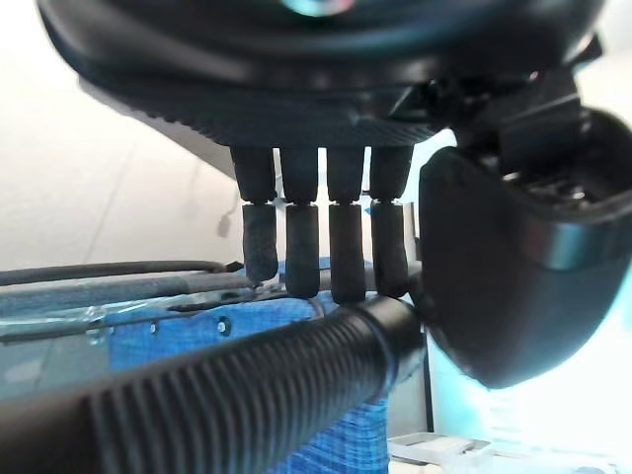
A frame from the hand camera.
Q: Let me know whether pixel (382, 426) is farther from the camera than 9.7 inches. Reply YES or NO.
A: NO.
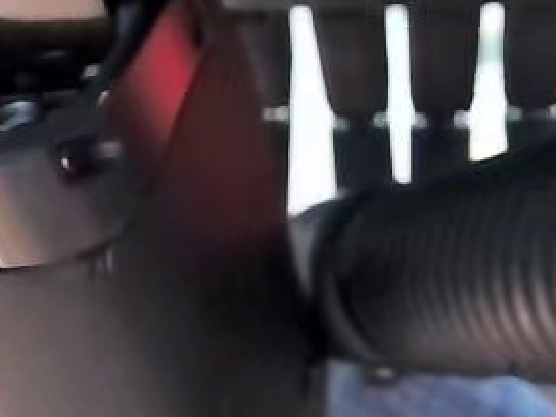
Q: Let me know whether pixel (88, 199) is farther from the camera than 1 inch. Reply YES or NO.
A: YES.
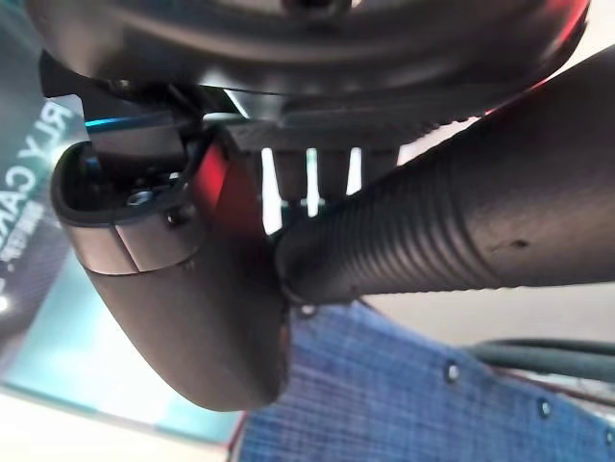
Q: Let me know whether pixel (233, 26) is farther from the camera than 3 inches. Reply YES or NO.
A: NO.
